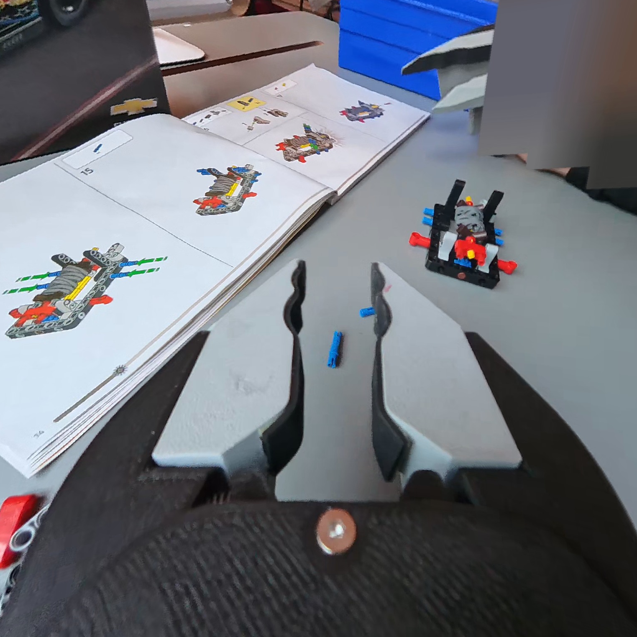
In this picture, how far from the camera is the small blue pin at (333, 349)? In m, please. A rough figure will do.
0.20 metres
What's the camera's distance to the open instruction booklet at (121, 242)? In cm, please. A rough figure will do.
23 centimetres
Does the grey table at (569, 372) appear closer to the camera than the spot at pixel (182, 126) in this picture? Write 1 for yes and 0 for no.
1
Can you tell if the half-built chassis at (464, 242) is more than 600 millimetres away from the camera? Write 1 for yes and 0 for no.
0
